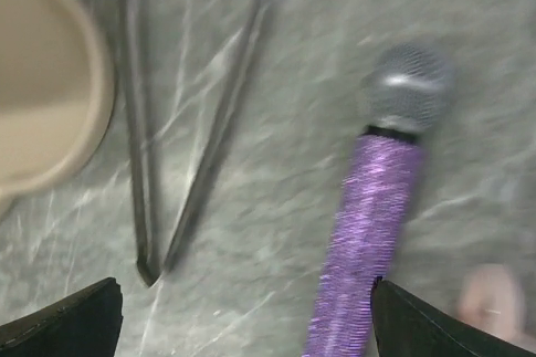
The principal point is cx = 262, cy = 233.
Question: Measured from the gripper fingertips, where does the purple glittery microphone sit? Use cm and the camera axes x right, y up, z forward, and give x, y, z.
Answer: 6.9, 0.3, 12.2

